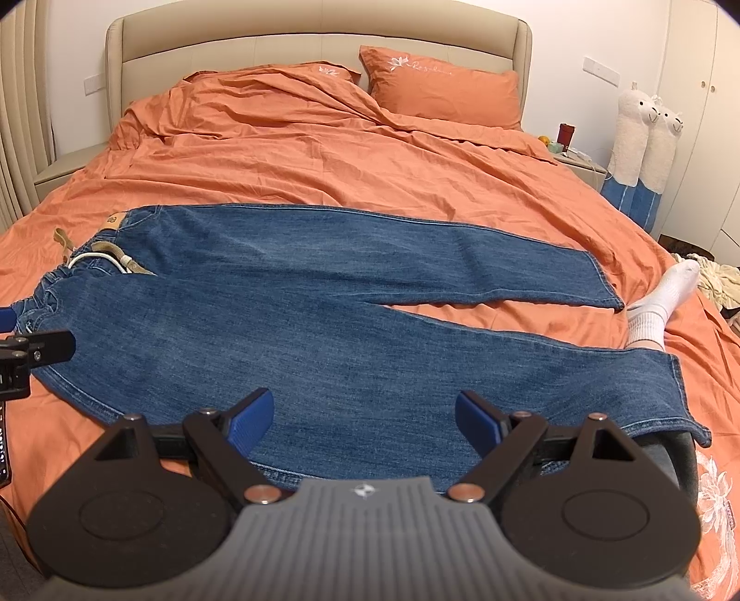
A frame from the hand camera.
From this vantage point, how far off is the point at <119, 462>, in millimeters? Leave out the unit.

56

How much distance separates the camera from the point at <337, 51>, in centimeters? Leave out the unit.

113.5

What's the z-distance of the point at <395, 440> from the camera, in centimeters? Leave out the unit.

29.2

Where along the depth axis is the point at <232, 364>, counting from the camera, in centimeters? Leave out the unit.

34.3

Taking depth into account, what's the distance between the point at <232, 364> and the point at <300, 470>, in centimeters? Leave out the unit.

14.2

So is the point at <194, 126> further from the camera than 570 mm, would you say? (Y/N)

Y

